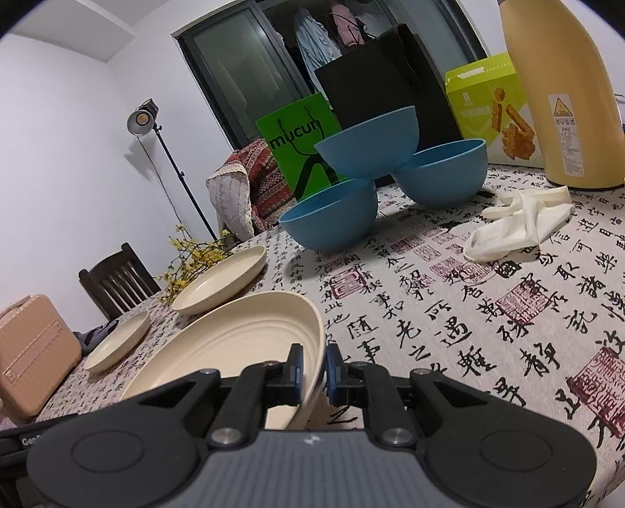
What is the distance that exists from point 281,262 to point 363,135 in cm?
25.6

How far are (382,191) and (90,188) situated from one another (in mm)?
1464

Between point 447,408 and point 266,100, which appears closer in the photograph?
point 447,408

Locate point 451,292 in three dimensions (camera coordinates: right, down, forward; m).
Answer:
(0.112, 0.009, 0.217)

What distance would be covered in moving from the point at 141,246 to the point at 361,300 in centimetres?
160.4

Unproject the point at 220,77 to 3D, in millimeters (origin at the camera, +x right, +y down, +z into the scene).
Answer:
(-731, -1604, 1773)

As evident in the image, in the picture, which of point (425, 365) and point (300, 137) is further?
point (300, 137)

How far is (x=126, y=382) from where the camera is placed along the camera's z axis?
0.356 m

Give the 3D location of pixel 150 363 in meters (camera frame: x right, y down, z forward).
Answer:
(-0.145, 0.073, 0.221)

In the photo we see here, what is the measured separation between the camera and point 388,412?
0.218 ft

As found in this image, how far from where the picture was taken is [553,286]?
15.9 cm

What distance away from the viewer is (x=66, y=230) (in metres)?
0.912

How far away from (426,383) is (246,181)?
1197 millimetres

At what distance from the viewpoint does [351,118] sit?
0.600 meters

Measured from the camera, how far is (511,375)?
0.129 metres

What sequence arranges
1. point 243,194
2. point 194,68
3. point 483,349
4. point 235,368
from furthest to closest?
point 194,68 > point 243,194 > point 235,368 > point 483,349

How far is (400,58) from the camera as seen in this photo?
0.446 meters

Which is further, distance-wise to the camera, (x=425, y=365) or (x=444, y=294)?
(x=444, y=294)

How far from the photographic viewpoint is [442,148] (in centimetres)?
40.9

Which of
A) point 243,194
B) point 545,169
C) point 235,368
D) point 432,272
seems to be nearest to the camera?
point 235,368

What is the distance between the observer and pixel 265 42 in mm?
1677

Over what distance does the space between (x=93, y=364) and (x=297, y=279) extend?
0.501 metres

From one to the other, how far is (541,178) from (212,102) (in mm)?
2230
